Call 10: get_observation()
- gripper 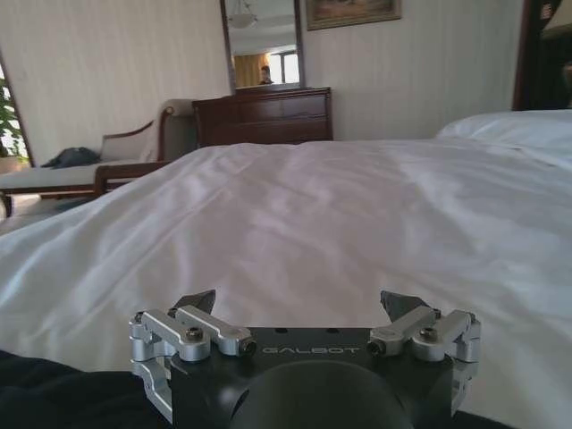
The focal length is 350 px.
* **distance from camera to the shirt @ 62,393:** 8.1 in
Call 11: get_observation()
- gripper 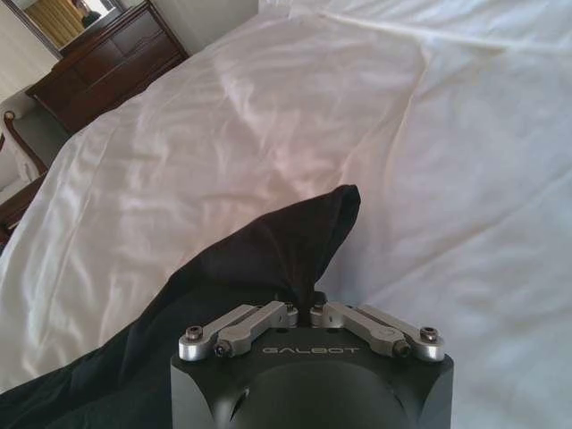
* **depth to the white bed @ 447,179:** 11.8 in
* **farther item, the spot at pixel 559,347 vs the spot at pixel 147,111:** the spot at pixel 147,111
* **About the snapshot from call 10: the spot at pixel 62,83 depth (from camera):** 139.7 in
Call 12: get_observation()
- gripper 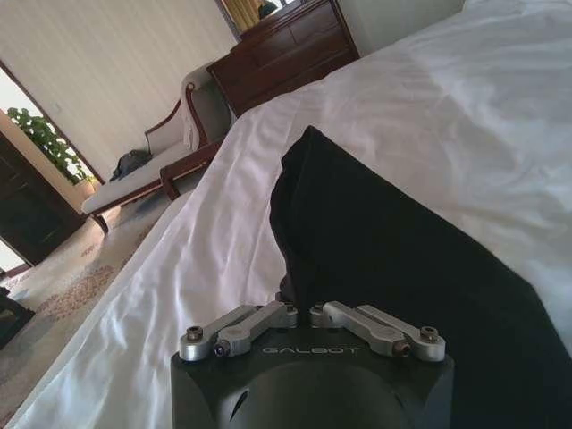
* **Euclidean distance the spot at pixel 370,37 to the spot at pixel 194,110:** 66.2 in
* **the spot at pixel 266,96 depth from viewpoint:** 118.3 in
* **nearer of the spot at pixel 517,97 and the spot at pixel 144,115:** the spot at pixel 517,97
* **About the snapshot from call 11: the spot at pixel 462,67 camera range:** 16.1 in
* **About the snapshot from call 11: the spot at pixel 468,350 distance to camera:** 8.2 in
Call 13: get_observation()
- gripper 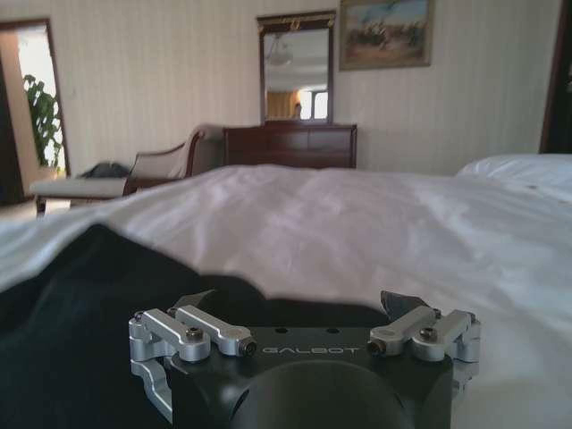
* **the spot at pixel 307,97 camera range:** 131.6 in
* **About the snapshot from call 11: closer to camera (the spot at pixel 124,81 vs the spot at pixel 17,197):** the spot at pixel 17,197
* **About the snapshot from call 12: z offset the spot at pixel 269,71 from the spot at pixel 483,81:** 89.3 in
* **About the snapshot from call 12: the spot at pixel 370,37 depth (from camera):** 121.8 in
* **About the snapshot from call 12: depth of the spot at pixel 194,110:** 113.8 in
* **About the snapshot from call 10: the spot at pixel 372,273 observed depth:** 14.7 in
